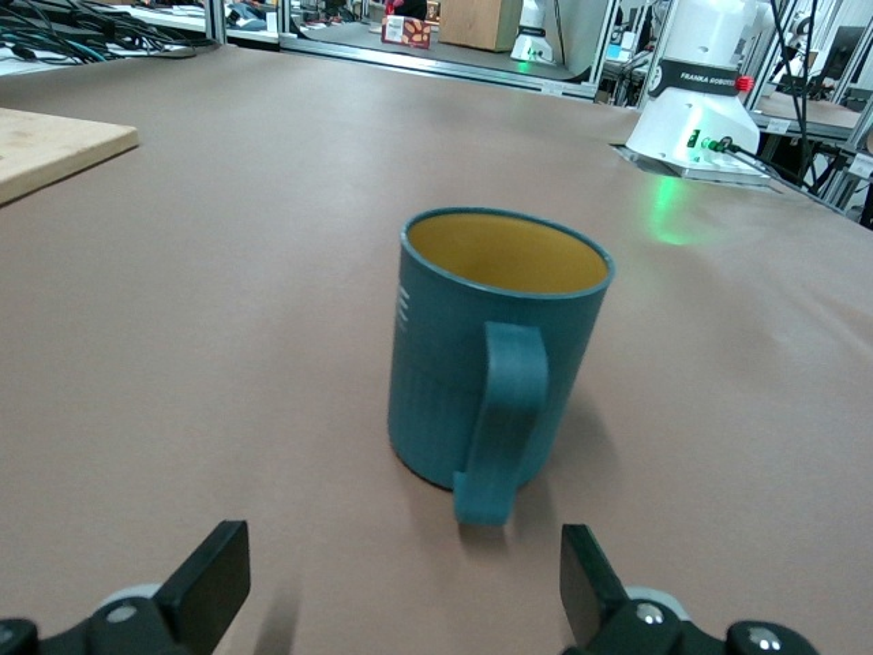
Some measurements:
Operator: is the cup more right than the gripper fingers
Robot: yes
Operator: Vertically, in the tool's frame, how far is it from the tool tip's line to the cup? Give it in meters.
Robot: 0.051 up
